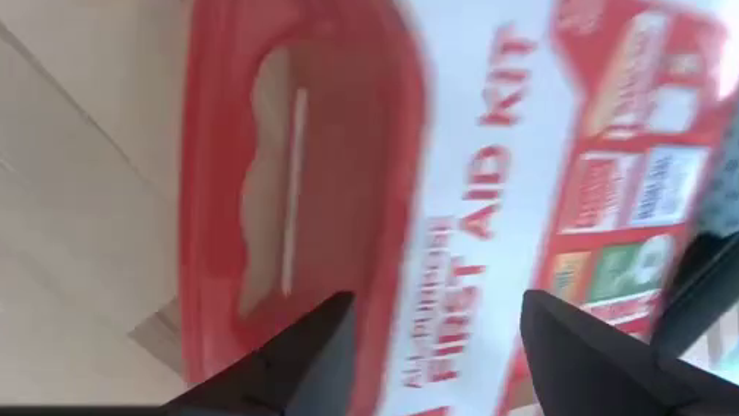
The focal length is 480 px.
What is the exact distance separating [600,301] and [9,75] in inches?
7.76

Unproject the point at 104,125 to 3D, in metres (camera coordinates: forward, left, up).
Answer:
(0.157, 0.084, 0.026)

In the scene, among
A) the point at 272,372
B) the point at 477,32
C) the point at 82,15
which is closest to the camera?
the point at 272,372

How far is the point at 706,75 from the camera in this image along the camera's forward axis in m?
0.143

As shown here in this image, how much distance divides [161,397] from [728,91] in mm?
240

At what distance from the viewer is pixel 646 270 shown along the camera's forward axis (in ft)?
0.545

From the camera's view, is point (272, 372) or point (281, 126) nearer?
point (272, 372)

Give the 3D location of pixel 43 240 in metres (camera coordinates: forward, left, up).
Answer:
(0.161, 0.107, -0.011)

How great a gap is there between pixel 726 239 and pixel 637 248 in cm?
23.9

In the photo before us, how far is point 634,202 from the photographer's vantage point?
14.9 centimetres

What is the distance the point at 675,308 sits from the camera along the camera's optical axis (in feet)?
1.071

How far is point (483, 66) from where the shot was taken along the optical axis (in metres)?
0.109

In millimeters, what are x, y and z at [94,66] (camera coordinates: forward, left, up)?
(150, 83, 43)

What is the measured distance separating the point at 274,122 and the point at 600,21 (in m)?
0.106

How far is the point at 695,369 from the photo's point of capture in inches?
2.58

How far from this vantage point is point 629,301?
16.9cm

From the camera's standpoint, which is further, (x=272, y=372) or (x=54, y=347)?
(x=54, y=347)

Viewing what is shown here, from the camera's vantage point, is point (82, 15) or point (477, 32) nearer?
point (477, 32)

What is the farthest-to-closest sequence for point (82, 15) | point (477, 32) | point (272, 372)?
point (82, 15)
point (477, 32)
point (272, 372)

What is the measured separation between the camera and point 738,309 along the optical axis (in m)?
0.407

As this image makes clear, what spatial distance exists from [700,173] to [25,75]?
0.217 metres

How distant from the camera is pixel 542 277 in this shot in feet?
0.470
